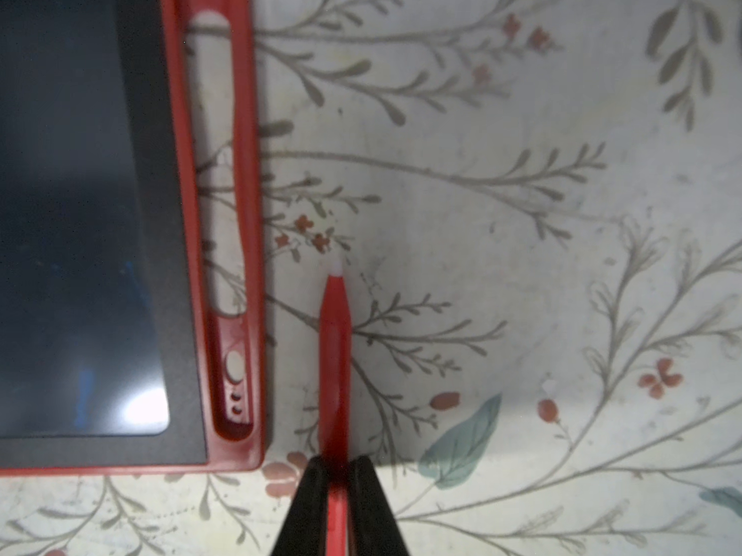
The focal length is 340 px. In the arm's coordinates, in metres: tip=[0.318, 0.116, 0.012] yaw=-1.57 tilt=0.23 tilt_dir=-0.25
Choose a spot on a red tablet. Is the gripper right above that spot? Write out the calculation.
Red tablet: at (56, 344)
Spot straight below the gripper: (346, 475)
Error right in the image: about -0.071 m
Error up in the image: about 0.039 m
Image right, in the arm's axes = (cos(yaw), sin(yaw)) = (cos(-1.57), sin(-1.57)) = (0.001, -1.000)
Image up, in the arm's axes = (-sin(yaw), cos(yaw)) = (1.000, 0.001)
Move = error right * image right + error up * image up = -0.071 * (0.001, -1.000) + 0.039 * (1.000, 0.001) = (0.039, 0.071) m
Goal = tip + move = (0.318, 0.116) + (0.039, 0.071) = (0.357, 0.187) m
Distance to move = sqrt(0.039^2 + 0.071^2) = 0.081 m
Lined up (within 0.02 m)? 0.081 >= 0.02, so no
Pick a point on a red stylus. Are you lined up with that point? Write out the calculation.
Red stylus: at (333, 315)
Spot straight below the gripper: (346, 475)
Error right in the image: about -0.004 m
Error up in the image: about 0.045 m
Image right, in the arm's axes = (cos(yaw), sin(yaw)) = (cos(-1.57), sin(-1.57)) = (0.001, -1.000)
Image up, in the arm's axes = (-sin(yaw), cos(yaw)) = (1.000, 0.001)
Move = error right * image right + error up * image up = -0.004 * (0.001, -1.000) + 0.045 * (1.000, 0.001) = (0.045, 0.004) m
Goal = tip + move = (0.318, 0.116) + (0.045, 0.004) = (0.363, 0.120) m
Distance to move = sqrt(0.045^2 + 0.004^2) = 0.045 m
Lined up (within 0.02 m)? 0.045 >= 0.02, so no
